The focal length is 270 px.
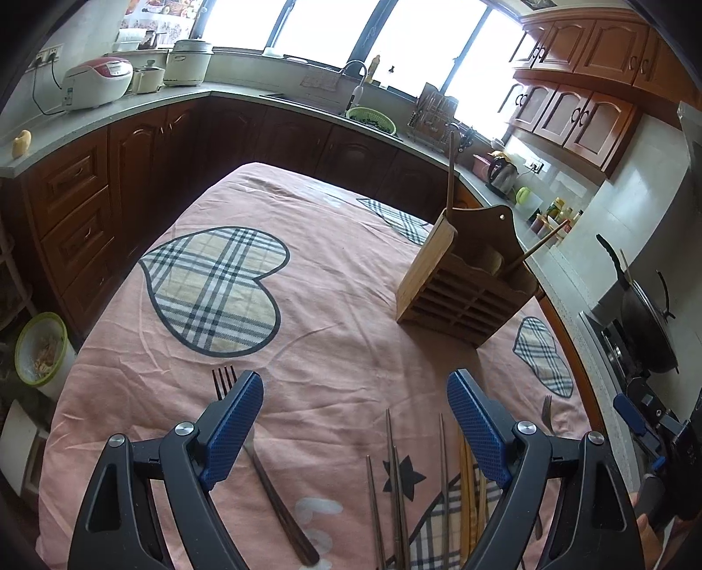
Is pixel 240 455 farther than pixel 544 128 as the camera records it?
No

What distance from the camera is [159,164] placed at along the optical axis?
38.08 inches

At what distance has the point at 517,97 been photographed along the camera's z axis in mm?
1355

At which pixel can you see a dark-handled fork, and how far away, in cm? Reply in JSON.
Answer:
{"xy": [263, 465], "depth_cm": 18.2}

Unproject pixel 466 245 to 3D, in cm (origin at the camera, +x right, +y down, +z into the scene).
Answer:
(14.5, -6.8, 32.3)

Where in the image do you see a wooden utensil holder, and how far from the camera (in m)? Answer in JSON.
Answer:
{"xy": [470, 272], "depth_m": 0.300}

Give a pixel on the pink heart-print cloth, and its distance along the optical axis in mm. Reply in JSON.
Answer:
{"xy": [307, 307], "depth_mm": 316}

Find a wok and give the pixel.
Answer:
(645, 325)

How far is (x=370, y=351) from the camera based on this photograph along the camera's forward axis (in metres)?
0.31

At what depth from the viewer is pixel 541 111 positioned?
110.8cm

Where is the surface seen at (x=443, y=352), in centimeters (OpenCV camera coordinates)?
(12.2, 7.2, 34.9)

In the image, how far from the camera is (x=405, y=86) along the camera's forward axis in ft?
5.49

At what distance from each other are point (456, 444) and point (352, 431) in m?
0.12

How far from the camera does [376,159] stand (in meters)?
1.36

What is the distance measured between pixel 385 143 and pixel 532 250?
48.59 inches

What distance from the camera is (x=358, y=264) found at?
1.359ft

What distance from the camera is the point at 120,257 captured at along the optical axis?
91.9cm

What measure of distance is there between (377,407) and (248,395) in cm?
18.7

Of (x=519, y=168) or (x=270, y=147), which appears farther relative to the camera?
(x=519, y=168)

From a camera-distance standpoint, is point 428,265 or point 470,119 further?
point 470,119

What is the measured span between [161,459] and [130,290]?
0.863 ft

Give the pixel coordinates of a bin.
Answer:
[42, 355]
